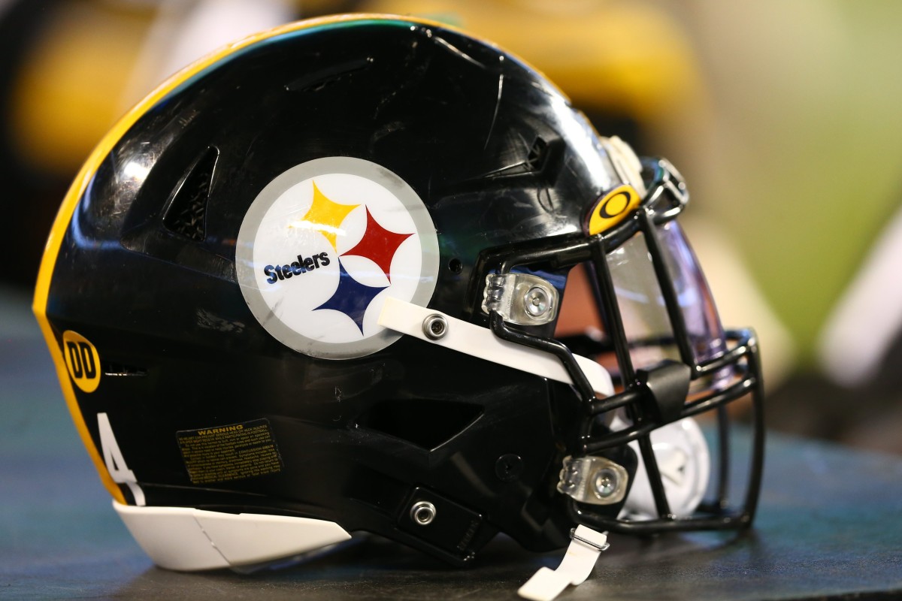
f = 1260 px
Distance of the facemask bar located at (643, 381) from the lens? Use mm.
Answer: Around 581 mm.
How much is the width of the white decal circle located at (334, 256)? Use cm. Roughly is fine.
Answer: Around 9 cm.
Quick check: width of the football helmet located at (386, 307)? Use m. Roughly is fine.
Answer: Around 0.23 m.
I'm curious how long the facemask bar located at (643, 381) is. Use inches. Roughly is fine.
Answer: Around 6 in.
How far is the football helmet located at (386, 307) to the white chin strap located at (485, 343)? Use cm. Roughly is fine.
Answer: Around 5 cm.
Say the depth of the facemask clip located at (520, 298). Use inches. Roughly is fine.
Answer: Around 22 in.
